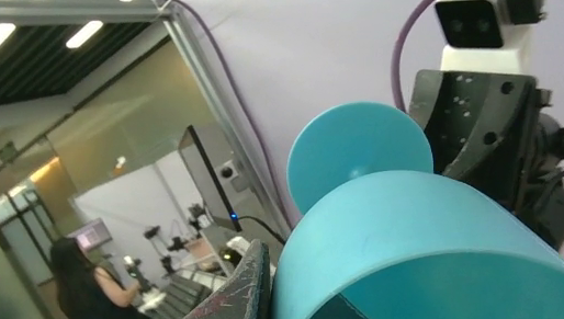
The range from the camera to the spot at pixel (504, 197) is 1 ft.
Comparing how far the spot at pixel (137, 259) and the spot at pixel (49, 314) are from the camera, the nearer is the spot at pixel (137, 259).
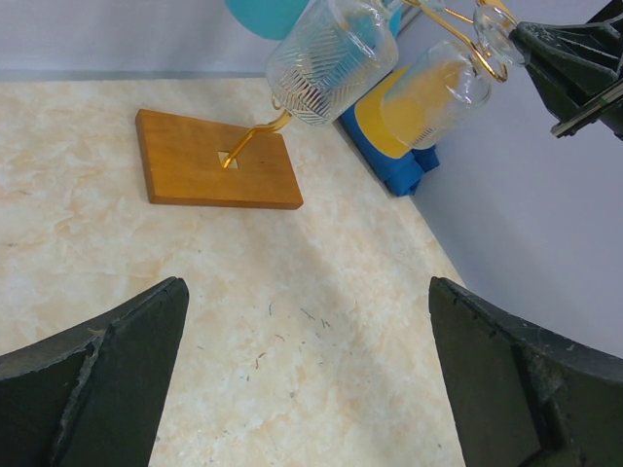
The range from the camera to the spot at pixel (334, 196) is 2 ft.
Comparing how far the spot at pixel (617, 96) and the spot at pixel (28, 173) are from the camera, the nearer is the spot at pixel (617, 96).
